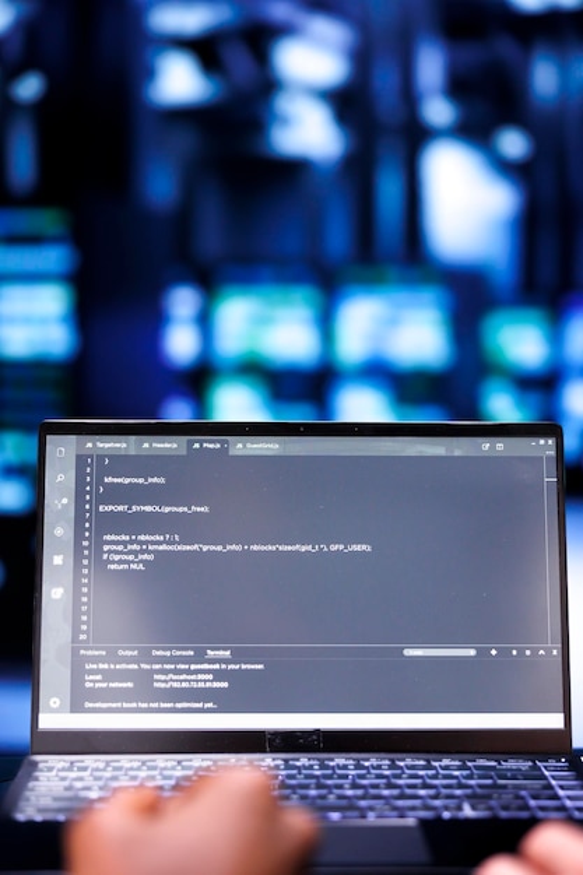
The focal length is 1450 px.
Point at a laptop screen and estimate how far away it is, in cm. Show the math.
Location: (298, 577)
Endpoints: (42, 577), (562, 582)
Size in the image = sqrt((562 - 42)^2 + (582 - 577)^2) = 520 px
Physical size: about 31.5 cm
Distance = focal length * physical size / size in the image = 1450 * 31.5 / 520 = 87.8 cm
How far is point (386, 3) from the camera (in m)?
1.197
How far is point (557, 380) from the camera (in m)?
1.201
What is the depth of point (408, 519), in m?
0.886
